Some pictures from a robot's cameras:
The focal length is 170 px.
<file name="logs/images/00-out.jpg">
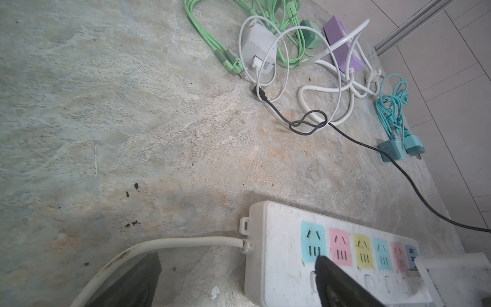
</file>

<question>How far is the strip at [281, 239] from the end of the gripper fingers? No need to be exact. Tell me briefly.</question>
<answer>roughly 3 inches</answer>
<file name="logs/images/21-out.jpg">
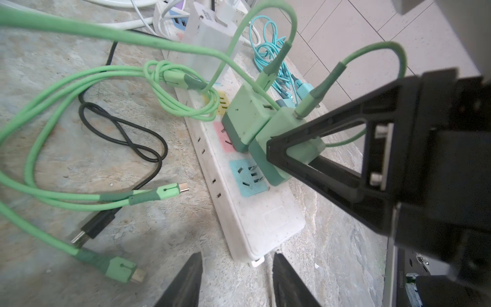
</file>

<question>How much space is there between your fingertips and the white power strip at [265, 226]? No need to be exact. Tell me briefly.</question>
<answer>2 inches.</answer>
